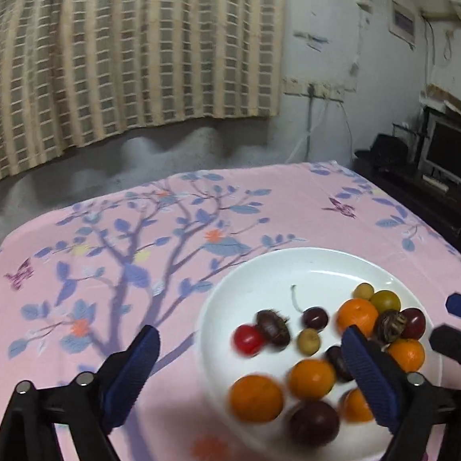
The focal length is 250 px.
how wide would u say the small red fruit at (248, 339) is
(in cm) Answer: I'd say 3.0 centimetres.
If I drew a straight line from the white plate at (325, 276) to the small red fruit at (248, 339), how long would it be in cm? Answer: Straight line: 14.0 centimetres.
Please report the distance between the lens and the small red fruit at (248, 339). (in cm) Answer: Close to 21.3 centimetres.
